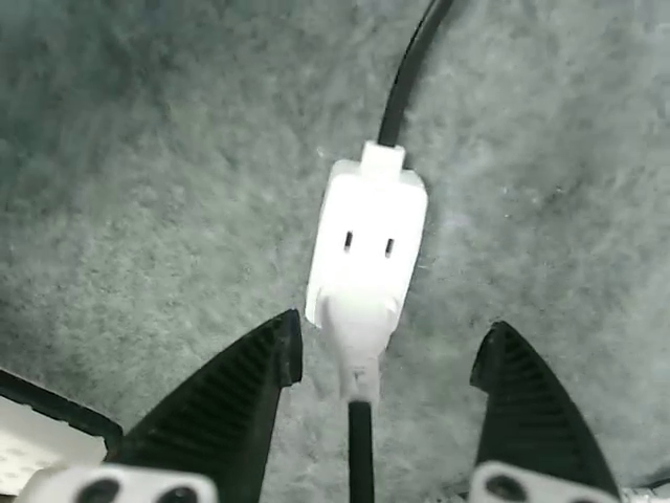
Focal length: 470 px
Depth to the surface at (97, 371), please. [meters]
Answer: 0.188
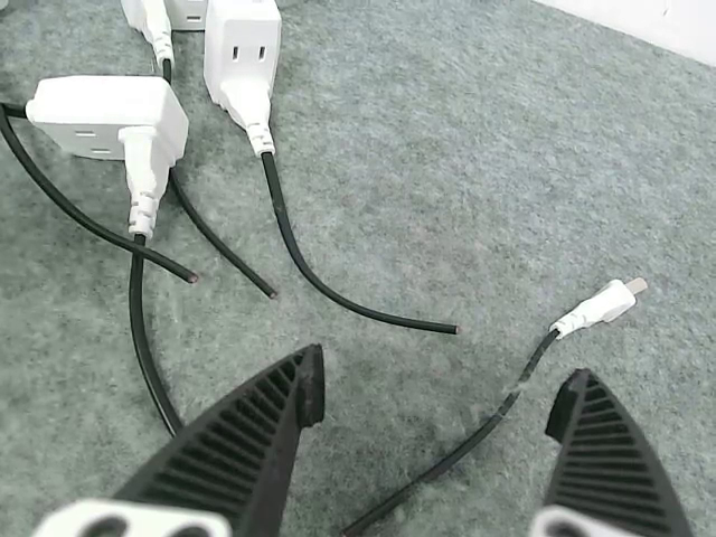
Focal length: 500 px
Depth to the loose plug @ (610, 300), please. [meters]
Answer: 0.229
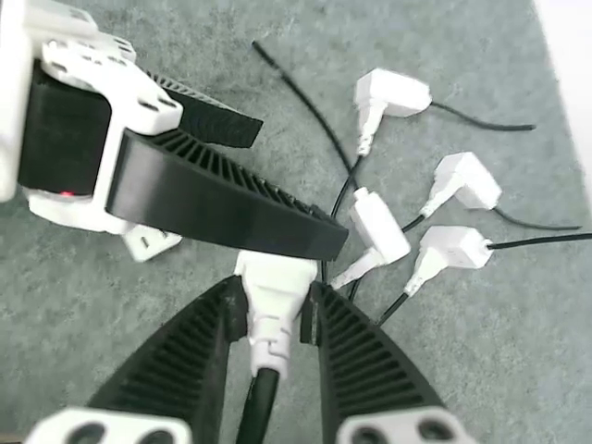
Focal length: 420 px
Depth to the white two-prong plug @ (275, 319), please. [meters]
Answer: 0.122
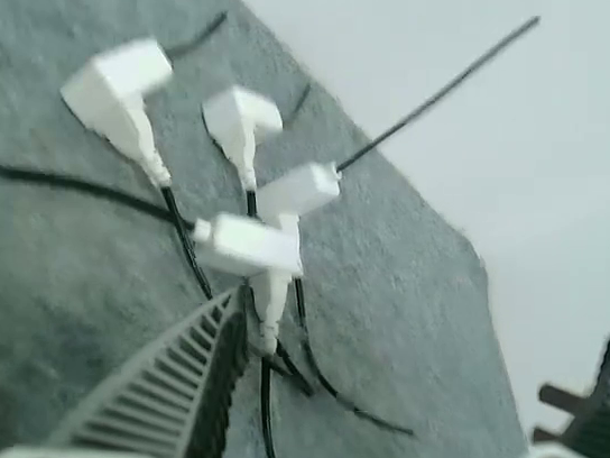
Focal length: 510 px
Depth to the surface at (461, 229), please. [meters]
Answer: 0.670
